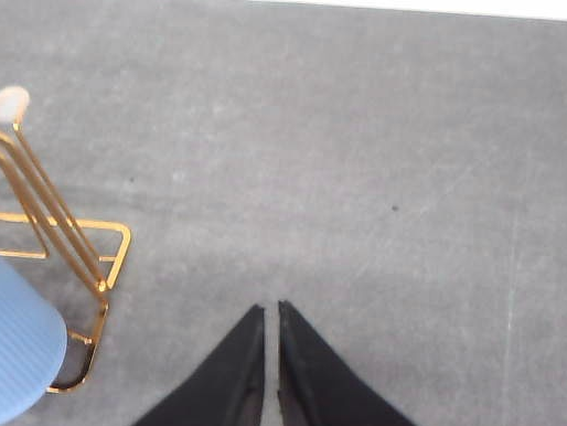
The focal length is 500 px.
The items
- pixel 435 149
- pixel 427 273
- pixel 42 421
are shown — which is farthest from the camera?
pixel 435 149

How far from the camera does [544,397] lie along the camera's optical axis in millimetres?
326

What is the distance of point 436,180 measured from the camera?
1.410 feet

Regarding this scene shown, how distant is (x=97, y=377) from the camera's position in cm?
32.9

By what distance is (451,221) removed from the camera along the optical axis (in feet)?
1.33

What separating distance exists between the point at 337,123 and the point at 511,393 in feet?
0.86

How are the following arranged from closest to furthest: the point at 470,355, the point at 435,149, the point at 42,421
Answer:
1. the point at 42,421
2. the point at 470,355
3. the point at 435,149

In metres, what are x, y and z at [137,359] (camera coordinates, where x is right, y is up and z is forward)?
(-0.098, -0.098, 0.337)

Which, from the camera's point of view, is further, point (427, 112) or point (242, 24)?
point (242, 24)

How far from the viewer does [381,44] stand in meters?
0.54

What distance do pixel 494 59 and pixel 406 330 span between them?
32.8 centimetres

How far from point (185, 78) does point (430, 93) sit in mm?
246

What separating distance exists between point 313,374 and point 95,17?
0.58 metres

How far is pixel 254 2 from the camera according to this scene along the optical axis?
1.917ft

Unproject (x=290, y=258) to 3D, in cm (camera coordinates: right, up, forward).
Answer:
(0.5, -3.5, 38.3)

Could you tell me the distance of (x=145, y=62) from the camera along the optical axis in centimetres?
52.0

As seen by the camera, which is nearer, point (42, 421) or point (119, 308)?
point (42, 421)

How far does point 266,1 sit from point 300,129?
8.41 inches

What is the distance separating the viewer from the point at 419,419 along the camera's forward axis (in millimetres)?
317

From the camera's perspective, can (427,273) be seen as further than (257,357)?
Yes

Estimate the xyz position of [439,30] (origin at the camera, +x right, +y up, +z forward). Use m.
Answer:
(0.173, 0.202, 0.555)

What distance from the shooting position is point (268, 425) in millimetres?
315

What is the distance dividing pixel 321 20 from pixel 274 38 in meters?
0.06
